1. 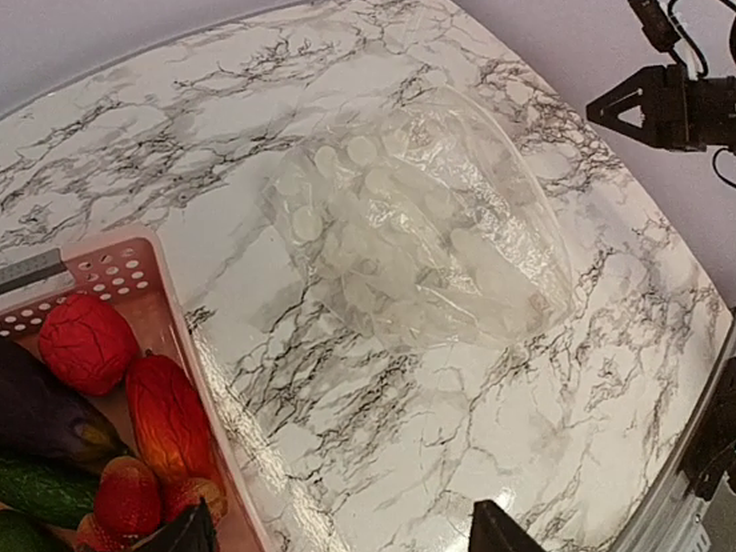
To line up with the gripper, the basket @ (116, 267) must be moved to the right in this image.
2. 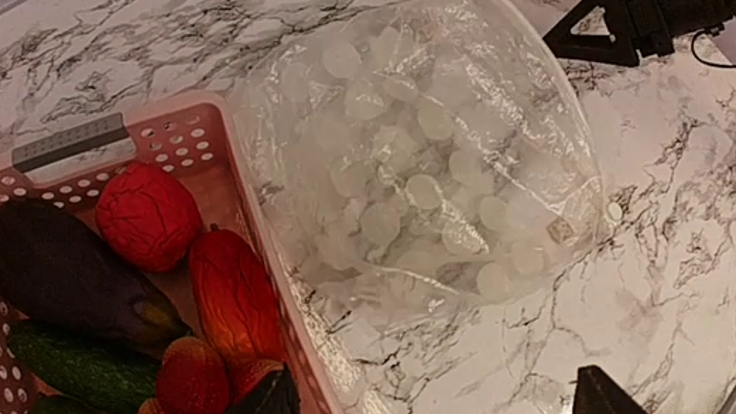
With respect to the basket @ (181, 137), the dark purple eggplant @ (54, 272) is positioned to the left in the frame.
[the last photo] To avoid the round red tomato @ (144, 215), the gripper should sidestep right.
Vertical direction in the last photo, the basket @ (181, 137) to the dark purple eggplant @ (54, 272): down.
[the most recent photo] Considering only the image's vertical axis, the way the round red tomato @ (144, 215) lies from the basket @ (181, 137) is down.
